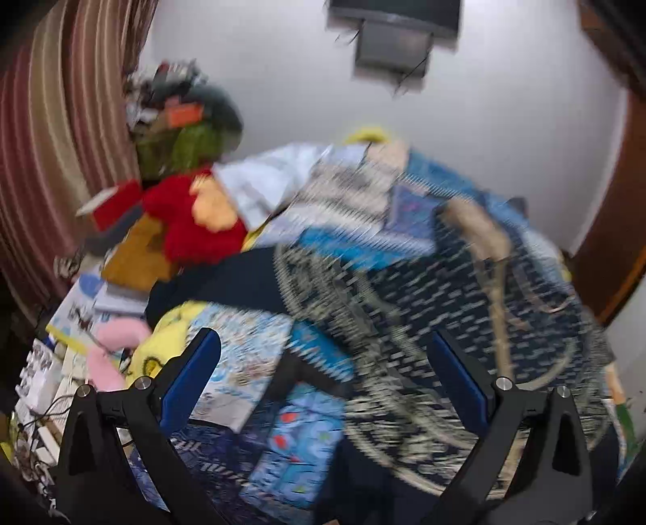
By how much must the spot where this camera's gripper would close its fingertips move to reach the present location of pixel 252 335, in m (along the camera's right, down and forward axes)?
(-0.083, 0.054, 0.143)

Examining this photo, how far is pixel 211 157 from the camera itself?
1.38 meters

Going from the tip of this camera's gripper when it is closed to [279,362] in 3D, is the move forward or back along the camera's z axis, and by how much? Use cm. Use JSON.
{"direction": "forward", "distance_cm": 12.6}

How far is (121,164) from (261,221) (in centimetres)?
133.2

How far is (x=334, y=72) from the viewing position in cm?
115.0

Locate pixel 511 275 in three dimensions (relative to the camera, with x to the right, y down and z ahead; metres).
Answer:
(0.343, 0.029, 0.355)

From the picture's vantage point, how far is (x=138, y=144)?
3.531ft

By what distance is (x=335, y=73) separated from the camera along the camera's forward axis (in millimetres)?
1152

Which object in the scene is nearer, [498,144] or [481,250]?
[481,250]

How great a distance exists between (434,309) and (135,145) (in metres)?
1.72

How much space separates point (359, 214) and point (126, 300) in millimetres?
586

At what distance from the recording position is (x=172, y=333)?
23.5 centimetres

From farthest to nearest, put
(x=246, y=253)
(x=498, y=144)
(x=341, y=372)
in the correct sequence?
(x=498, y=144), (x=246, y=253), (x=341, y=372)

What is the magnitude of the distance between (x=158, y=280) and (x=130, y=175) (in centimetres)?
126.0

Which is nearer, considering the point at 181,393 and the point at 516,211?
the point at 181,393

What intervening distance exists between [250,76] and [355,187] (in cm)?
125.7

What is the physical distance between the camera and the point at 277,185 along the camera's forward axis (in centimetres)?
60.0

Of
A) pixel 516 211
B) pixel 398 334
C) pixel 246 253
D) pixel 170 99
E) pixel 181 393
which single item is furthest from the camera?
pixel 170 99

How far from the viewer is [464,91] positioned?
104.6cm

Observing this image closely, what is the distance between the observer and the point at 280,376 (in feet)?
0.82

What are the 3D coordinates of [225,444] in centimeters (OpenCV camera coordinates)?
(-10.5, 19.7, 19.5)

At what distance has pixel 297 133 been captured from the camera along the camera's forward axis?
4.731 feet

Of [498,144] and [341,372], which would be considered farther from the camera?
[498,144]

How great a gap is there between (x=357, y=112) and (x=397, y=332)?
1378 mm

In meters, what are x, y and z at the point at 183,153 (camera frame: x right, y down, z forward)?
(-0.776, -0.591, 1.130)

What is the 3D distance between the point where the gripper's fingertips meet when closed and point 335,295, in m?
0.24

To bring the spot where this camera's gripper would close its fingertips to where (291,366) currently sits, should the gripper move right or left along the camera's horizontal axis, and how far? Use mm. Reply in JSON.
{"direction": "left", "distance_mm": 36}
